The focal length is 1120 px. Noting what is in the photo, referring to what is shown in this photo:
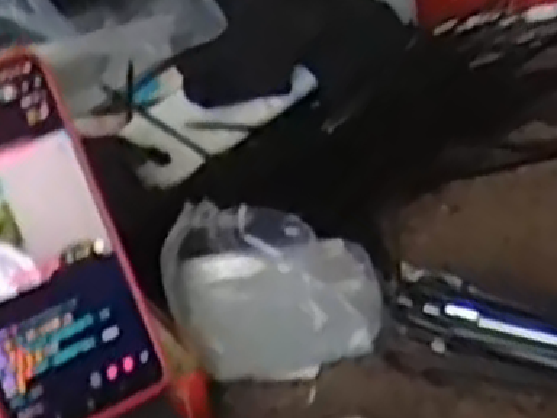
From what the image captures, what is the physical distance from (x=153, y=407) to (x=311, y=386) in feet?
0.354

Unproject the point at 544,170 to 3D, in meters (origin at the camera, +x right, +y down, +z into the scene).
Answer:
(0.173, -0.025, 0.720)

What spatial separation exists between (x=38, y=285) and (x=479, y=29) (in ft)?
1.766

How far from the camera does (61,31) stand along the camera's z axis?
718 mm

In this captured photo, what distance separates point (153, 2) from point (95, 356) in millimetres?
319

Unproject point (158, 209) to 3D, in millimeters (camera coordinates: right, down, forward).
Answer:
(-71, 0, 668)

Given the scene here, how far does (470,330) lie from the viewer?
1.911 ft

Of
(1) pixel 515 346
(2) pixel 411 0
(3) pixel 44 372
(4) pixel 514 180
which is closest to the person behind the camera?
(3) pixel 44 372

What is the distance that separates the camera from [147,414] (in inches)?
19.99

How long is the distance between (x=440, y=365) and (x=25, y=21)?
0.334 metres

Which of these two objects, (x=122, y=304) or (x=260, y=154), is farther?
(x=260, y=154)

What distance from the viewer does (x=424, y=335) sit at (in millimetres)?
593

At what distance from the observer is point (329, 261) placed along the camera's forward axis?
24.63 inches

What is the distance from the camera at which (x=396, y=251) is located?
0.670 m

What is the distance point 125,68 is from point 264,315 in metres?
0.247

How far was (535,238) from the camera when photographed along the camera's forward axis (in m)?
0.651

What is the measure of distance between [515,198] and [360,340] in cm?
15.3

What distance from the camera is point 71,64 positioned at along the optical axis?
0.725 m

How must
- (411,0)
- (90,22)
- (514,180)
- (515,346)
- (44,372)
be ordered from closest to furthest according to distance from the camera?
(44,372) → (515,346) → (514,180) → (90,22) → (411,0)

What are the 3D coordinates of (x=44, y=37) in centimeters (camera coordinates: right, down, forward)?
(-14.8, -10.9, 70.8)

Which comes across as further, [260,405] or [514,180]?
[514,180]

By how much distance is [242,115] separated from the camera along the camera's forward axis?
2.333 ft
